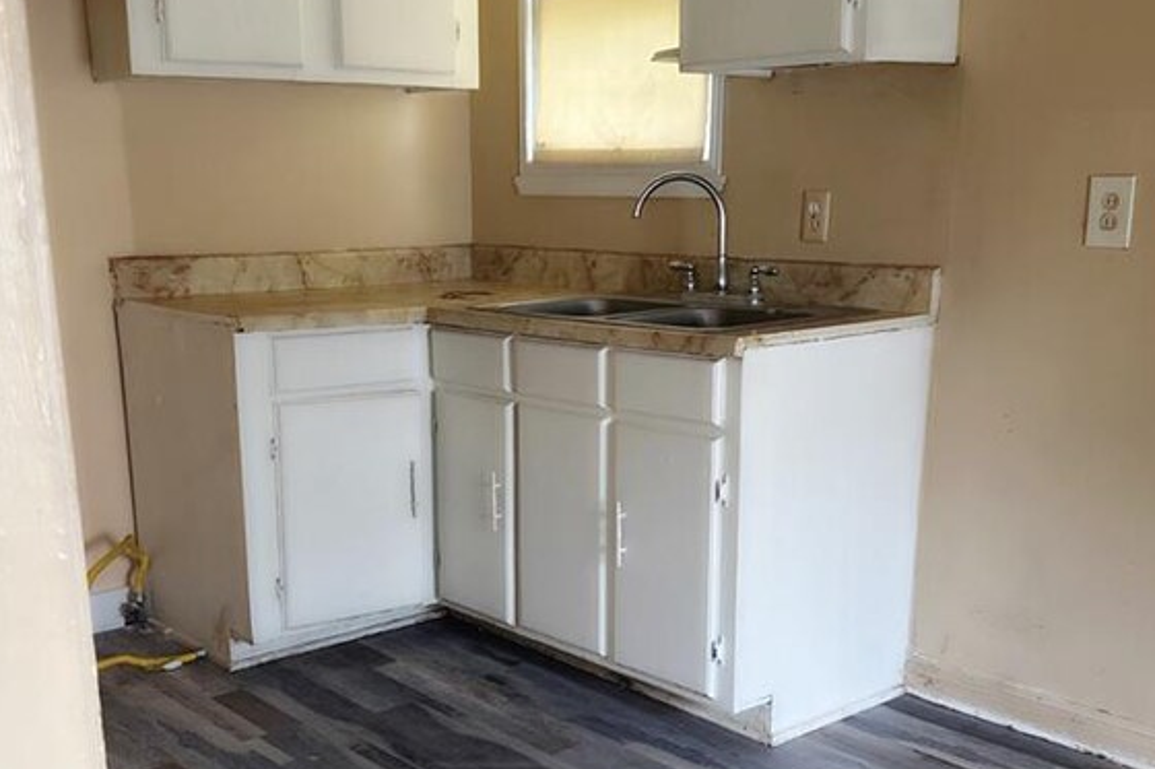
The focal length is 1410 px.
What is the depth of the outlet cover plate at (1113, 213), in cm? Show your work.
Endpoints: (1114, 175), (1108, 251)
Physical size ≈ 14.7 cm
Size in pixels = √((1114 − 1108)² + (251 − 175)²) = 76 px
Depth = focal length × physical size ÷ size in pixels = 1410 × 14.7 ÷ 76 = 272.7 cm
